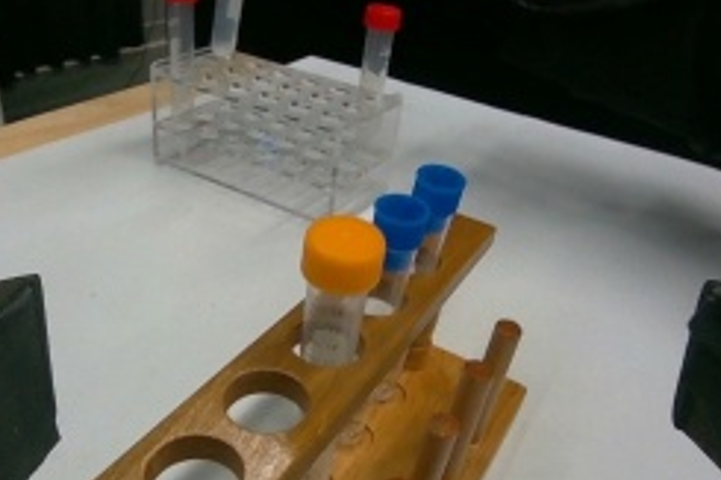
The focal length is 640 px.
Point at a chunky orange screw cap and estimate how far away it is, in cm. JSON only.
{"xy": [342, 242], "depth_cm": 15.9}
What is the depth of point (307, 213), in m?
0.42
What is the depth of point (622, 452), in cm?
27.7
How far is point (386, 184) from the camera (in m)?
0.48
